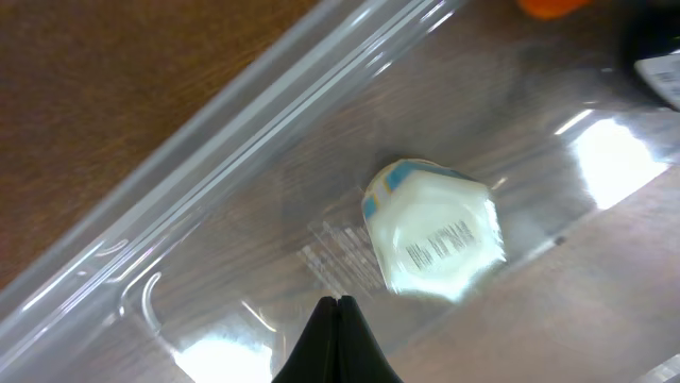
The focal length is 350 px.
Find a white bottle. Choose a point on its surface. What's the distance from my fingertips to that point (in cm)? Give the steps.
Where the fingertips would meet: pixel (337, 314), depth ≈ 9.5 cm
White bottle: pixel (428, 205), depth ≈ 10.2 cm
Forward = object depth - fingertip depth = 10.2 - 9.5 = 0.7 cm
Right of the fingertips ≈ 2.7 cm
Down from the fingertips ≈ -3.0 cm
Straight-line distance = √(forward² + right² + down²) = √(0.7² + 2.7² + (-3.0)²) = 4.1 cm
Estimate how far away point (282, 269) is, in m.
0.165
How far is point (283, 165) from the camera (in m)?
0.153
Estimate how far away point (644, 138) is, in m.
0.152
